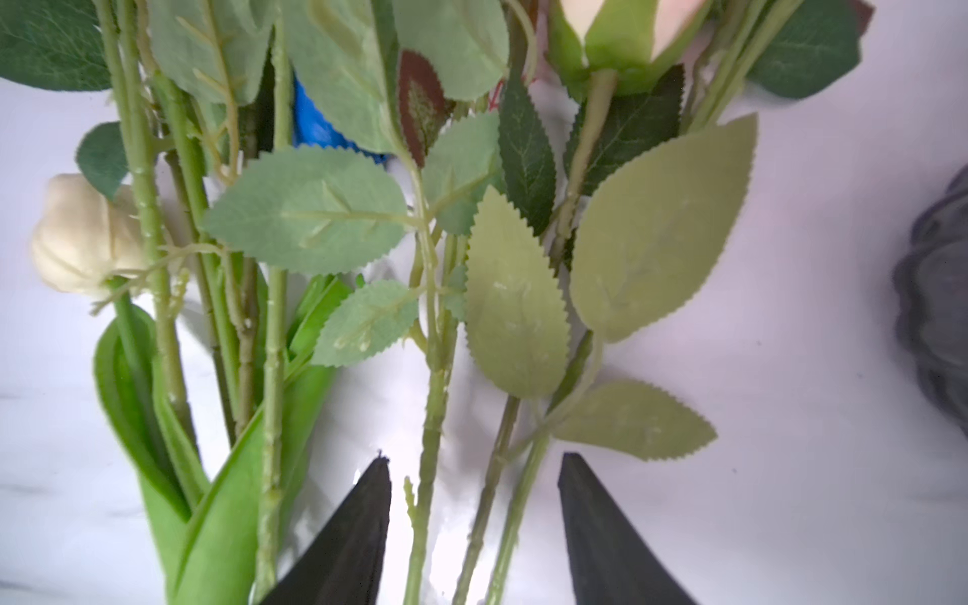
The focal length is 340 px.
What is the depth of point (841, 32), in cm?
9.9
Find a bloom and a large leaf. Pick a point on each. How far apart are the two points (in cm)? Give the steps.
Bloom: pixel (85, 242), depth ≈ 10.8 cm
Large leaf: pixel (519, 330), depth ≈ 9.4 cm
Difference across the image ≈ 13.9 cm
Depth difference = 10.8 - 9.4 = 1.4 cm
Total distance = √(difference across the image² + depth difference²) = √(13.9² + 1.4²) = 14.0 cm
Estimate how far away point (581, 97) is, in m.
0.100
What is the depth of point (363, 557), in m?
0.078
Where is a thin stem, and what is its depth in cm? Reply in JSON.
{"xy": [603, 82], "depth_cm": 8.7}
